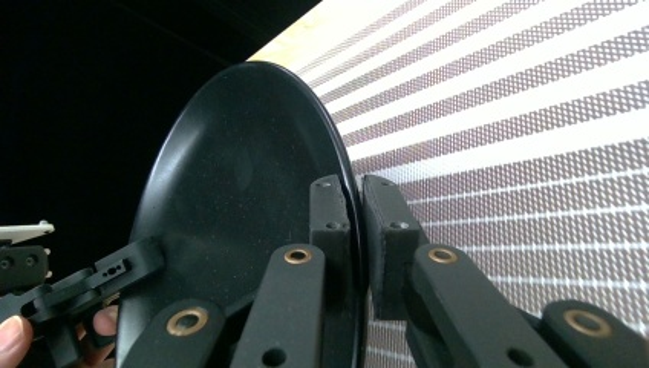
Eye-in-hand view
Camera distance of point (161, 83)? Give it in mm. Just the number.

1150

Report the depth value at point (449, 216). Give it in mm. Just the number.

163

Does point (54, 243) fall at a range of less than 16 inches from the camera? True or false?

false

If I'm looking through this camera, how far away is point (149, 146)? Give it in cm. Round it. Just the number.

113

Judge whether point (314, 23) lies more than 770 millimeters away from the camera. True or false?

false

